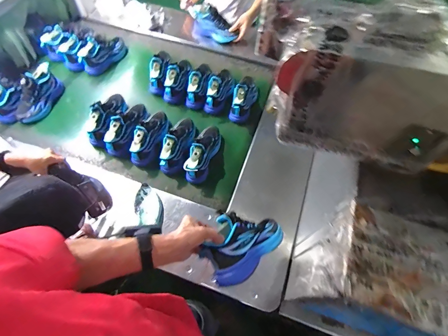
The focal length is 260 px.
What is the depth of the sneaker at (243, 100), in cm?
109.4
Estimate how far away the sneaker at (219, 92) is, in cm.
112.9
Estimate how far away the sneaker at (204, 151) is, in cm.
96.0
